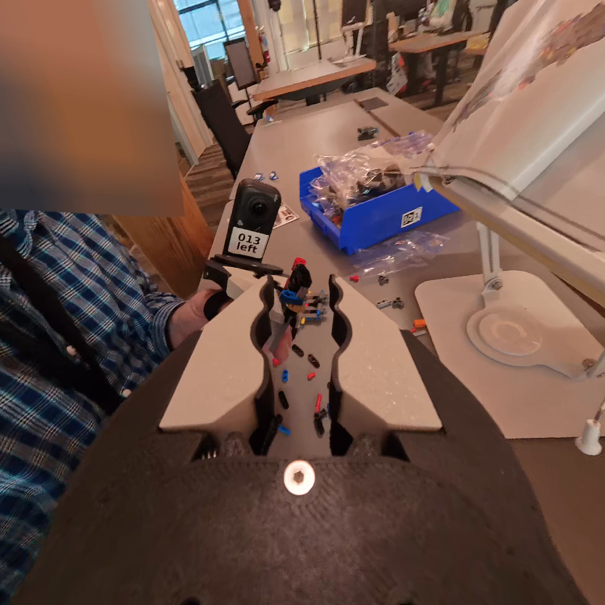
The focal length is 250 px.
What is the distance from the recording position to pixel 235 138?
1146 millimetres

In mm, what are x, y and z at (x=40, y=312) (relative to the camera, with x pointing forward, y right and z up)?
(229, -237, -9)

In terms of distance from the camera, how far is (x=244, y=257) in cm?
29.2

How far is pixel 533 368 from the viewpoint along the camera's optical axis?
282mm

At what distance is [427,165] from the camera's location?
29.8 centimetres

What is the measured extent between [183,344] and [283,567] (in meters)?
0.067

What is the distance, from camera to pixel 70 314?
0.261m

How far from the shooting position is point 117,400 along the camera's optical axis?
0.989 ft

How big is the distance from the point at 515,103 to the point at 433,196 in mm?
265

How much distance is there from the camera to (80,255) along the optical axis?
0.284 m

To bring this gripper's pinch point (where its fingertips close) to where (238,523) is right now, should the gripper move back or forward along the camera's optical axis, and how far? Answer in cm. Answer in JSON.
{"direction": "back", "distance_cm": 10.9}

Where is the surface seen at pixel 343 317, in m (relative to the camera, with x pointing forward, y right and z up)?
(0.100, 0.016, -0.006)

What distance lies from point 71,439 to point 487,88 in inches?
21.00

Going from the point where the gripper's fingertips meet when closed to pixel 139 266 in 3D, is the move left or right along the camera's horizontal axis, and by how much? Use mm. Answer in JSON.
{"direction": "left", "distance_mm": 270}

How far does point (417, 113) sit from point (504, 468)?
1.307m

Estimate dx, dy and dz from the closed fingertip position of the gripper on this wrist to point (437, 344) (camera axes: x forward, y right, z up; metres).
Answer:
(0.173, 0.172, -0.068)

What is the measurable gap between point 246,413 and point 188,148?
4.864 meters

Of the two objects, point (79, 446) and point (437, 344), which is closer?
point (79, 446)

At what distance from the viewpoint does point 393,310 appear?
38.0cm

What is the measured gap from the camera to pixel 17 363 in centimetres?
21.5

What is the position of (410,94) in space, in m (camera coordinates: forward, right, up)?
(4.122, 1.747, 3.385)

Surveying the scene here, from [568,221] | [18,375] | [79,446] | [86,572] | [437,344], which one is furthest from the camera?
[437,344]

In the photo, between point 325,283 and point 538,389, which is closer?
point 538,389

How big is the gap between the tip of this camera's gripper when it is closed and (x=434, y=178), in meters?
0.243

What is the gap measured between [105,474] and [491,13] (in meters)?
7.604

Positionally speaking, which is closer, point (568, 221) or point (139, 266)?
point (568, 221)

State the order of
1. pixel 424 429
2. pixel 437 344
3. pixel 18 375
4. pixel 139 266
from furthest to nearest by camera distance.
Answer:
pixel 139 266 > pixel 437 344 > pixel 18 375 > pixel 424 429
